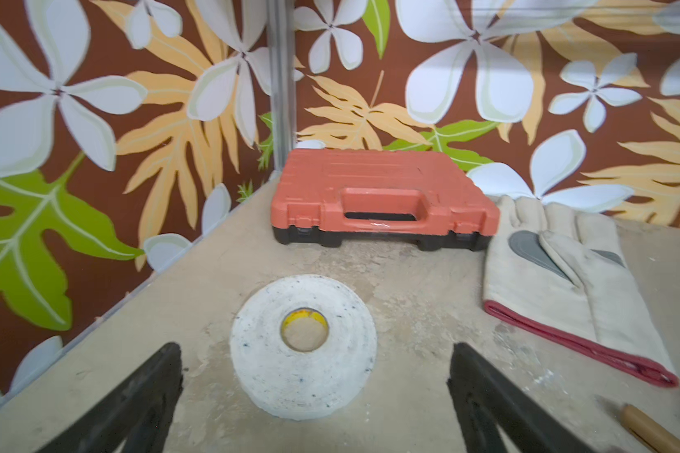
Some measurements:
Exercise: find the lateral displacement from the fingertips to the tape @ (304, 382). Answer in a sentence. -> The left-right offset of the tape @ (304, 382) with respect to the end effector is 0.9 cm left.
Which vertical adjustment, up or down in the camera picture, aims the jaws straight at the tape @ (304, 382)? Answer in a sentence. -> For pointing at the tape @ (304, 382), the required shift in the wrist image is down.
Does the glove @ (555, 271) appear on the right-hand side relative to the gripper? -> yes
how far left or right do the fingers have to go to be in line with the case @ (380, 198)
Answer in a sentence. -> The off-center distance of the case @ (380, 198) from the gripper centerline is 7.9 cm right.
If the end effector travels 3 cm straight along where it's pointed, does it stop short of the tape @ (304, 382)? -> yes
what's the forward distance to the case @ (380, 198) from the fingertips along the gripper's pointing direction
Answer in a sentence. -> The case @ (380, 198) lies ahead of the gripper tips, along the gripper axis, by 24.3 cm.
